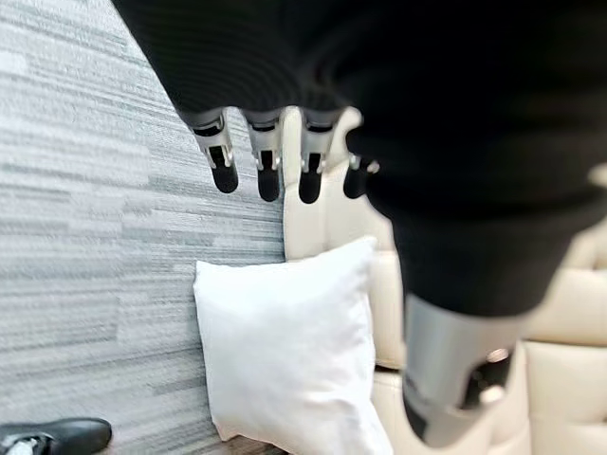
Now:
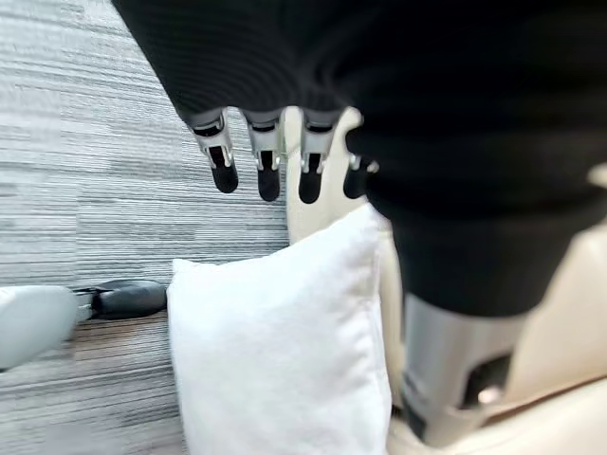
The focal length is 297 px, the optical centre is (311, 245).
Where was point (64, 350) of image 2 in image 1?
[108, 332]
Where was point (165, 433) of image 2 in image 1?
[186, 401]
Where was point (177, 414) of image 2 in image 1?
[196, 386]
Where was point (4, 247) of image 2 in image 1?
[60, 246]
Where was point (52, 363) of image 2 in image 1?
[99, 343]
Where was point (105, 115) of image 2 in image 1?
[145, 138]
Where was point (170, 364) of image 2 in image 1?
[192, 346]
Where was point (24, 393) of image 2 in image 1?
[74, 370]
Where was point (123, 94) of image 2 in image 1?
[160, 122]
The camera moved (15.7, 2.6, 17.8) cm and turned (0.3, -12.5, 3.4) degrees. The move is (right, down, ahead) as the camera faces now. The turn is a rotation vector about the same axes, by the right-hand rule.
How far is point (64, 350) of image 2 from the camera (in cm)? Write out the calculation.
Match in image 1: (108, 332)
Lens distortion: small
Corrected for the turn = (108, 332) rotated by (-0.3, 12.5, -3.4) degrees = (196, 333)
Parallax in x = 196 - 64 = 132 px
Pixels from centre = 196 - 311 = -115 px
Depth = (focal length · move right - pixels from centre · move ahead) / parallax = (297 · 15.7 - (-115) · 17.8) / 132 = (4662.9 - (-2047)) / 132 = 6709.9 / 132 = 50.8 cm
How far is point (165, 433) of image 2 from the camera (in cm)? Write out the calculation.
Match in image 1: (186, 401)
Lens distortion: small
Corrected for the turn = (186, 401) rotated by (-0.3, 12.5, -3.4) degrees = (265, 398)
Parallax in x = 265 - 165 = 100 px
Pixels from centre = 265 - 311 = -46 px
Depth = (focal length · move right - pixels from centre · move ahead) / parallax = (297 · 15.7 - (-46) · 17.8) / 100 = (4662.9 - (-818.8)) / 100 = 5481.7 / 100 = 54.8 cm
